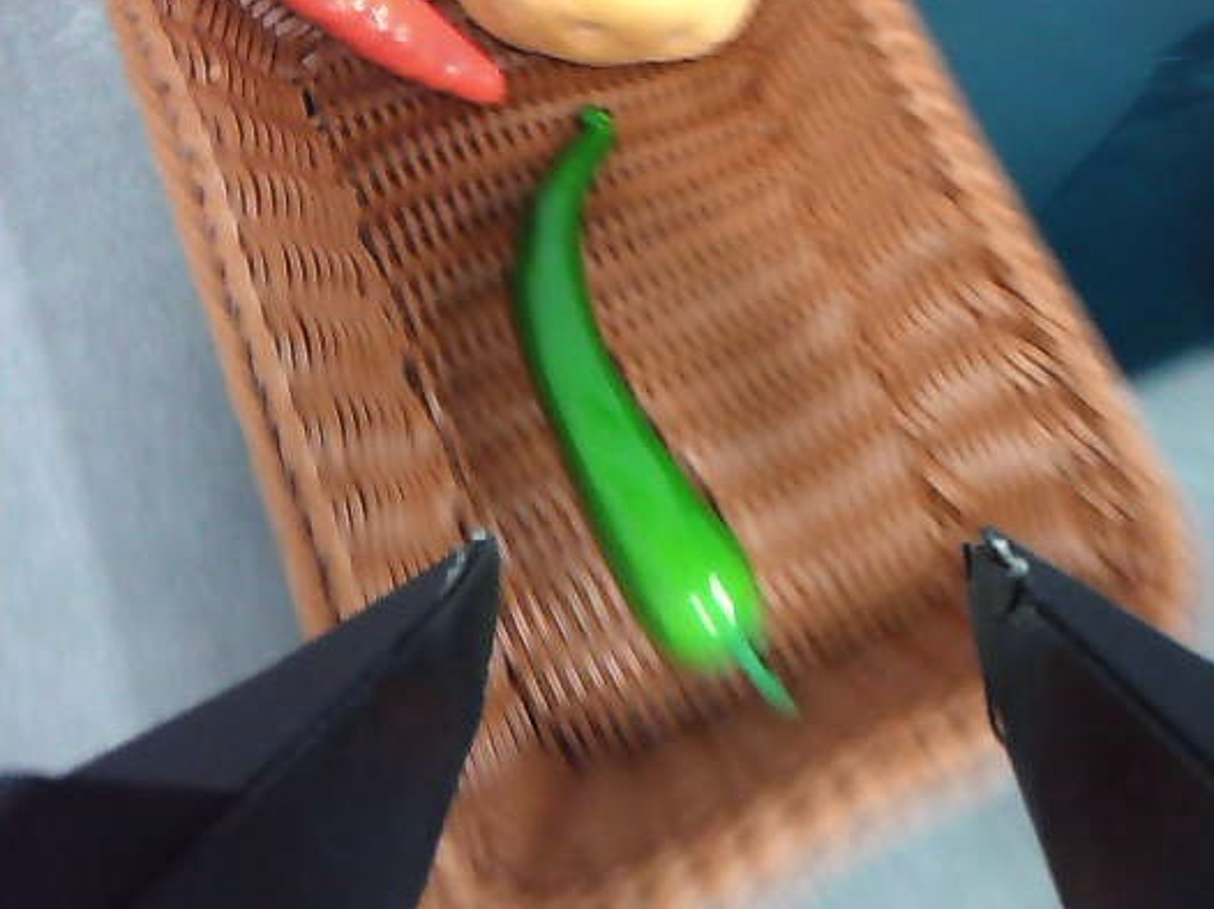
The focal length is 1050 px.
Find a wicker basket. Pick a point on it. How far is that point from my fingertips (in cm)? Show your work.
Where the fingertips would meet: at (736, 568), depth: about 13.3 cm
Wicker basket: at (952, 402), depth: about 29.3 cm
Ahead = object depth - fingertip depth = 29.3 - 13.3 = 16.0 cm
Right of the fingertips: about 6.0 cm
Down from the fingertips: about -1.4 cm
Distance = sqrt(ahead^2 + right^2 + down^2) = sqrt(16.0^2 + 6.0^2 + (-1.4)^2) = 17.1 cm
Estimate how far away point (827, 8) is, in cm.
30.4
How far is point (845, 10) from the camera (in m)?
0.299
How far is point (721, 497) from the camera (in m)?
0.295
